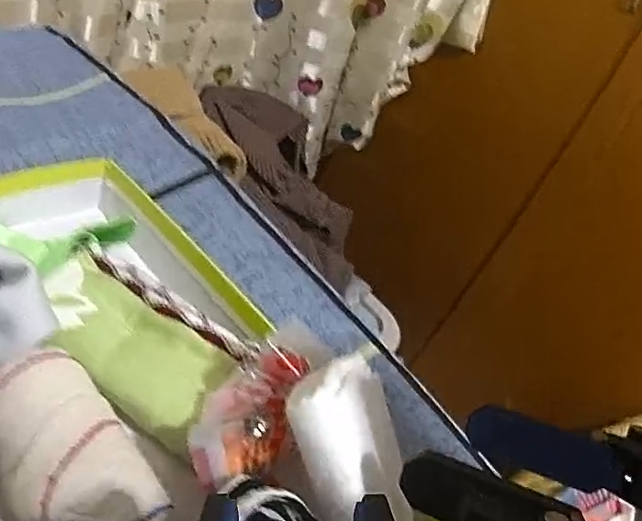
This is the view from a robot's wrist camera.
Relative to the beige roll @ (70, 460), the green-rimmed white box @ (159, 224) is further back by 5.5 inches.
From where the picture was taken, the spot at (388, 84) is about 36.5 inches away.
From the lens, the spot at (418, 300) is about 43.4 inches away.
